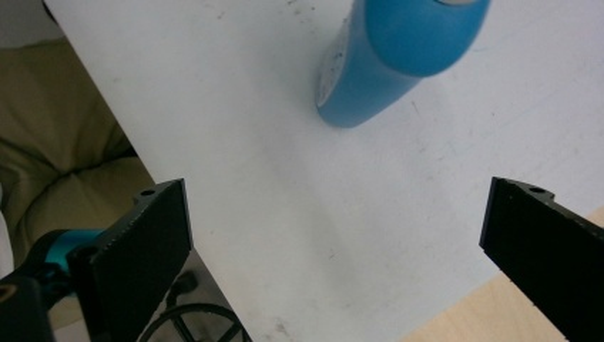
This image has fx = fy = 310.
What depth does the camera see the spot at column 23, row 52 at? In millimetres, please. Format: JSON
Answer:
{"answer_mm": 353}
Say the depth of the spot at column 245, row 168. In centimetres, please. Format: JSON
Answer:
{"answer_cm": 26.9}
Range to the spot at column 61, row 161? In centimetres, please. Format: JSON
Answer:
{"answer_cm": 38.3}
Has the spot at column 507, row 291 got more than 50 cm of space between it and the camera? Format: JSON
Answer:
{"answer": false}
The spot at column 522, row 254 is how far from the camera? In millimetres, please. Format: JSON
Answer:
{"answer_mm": 82}
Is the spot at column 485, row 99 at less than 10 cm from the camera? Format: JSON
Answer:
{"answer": false}
